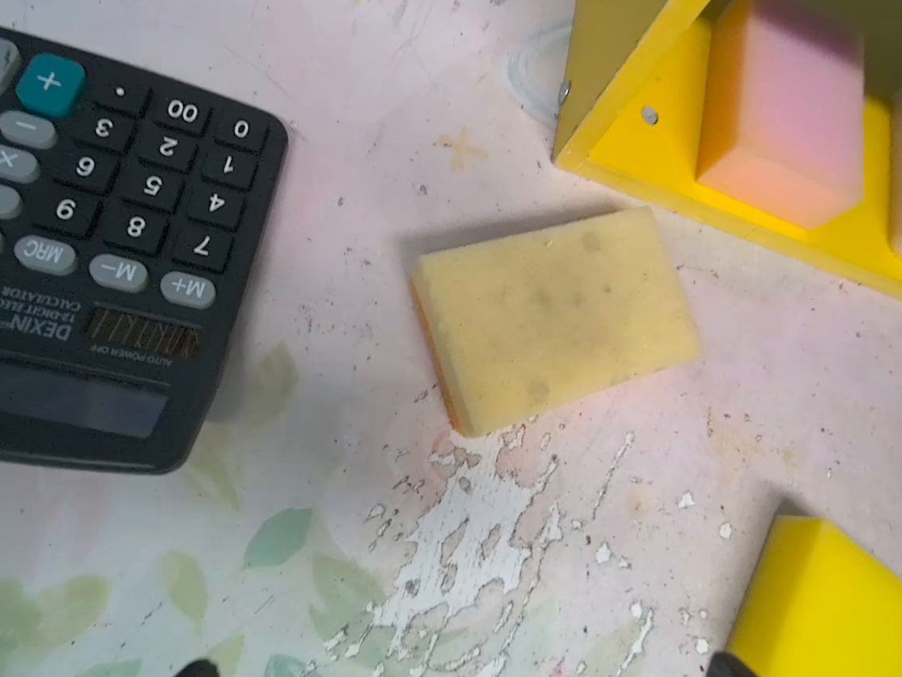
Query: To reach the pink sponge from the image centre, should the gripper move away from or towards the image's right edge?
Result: towards
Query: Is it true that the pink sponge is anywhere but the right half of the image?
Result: no
